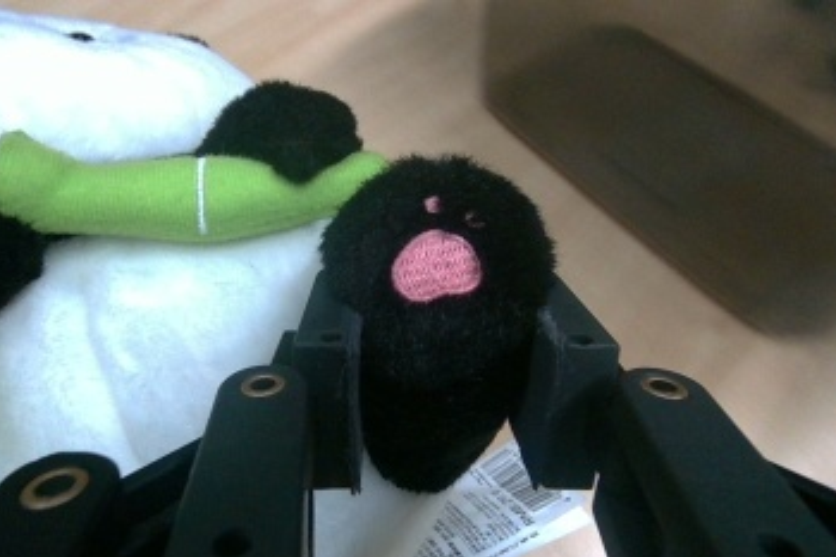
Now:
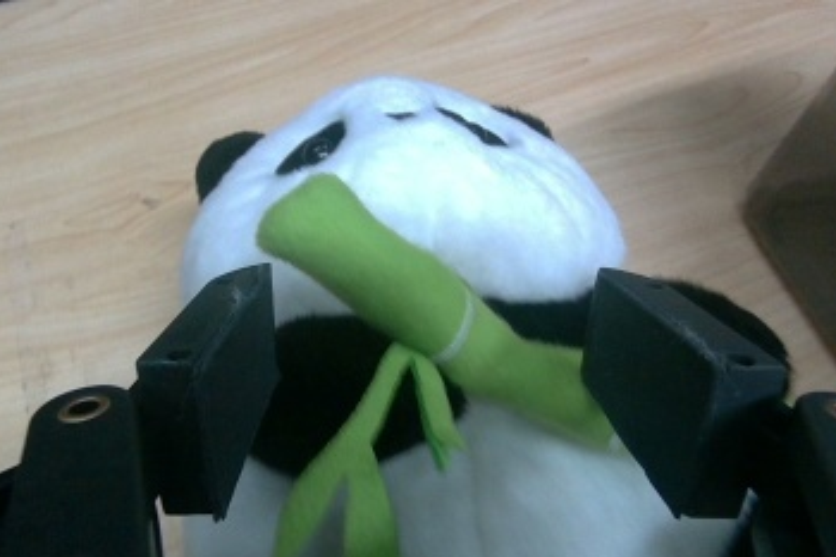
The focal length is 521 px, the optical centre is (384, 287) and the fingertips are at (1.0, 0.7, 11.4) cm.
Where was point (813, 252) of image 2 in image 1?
[550, 117]
